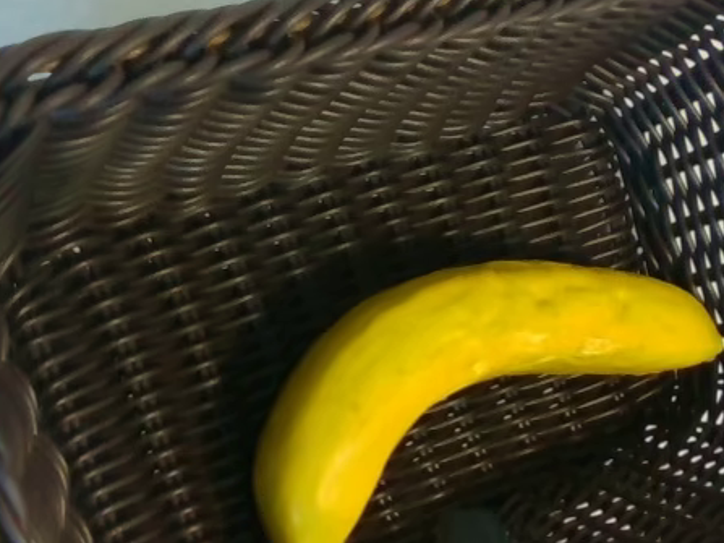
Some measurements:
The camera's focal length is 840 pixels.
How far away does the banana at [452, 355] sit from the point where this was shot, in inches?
10.8 in.
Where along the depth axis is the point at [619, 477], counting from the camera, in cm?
33.3 cm.
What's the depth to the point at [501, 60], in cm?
29.5 cm.
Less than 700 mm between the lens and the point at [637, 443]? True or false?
True.
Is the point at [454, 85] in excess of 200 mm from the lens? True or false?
True.
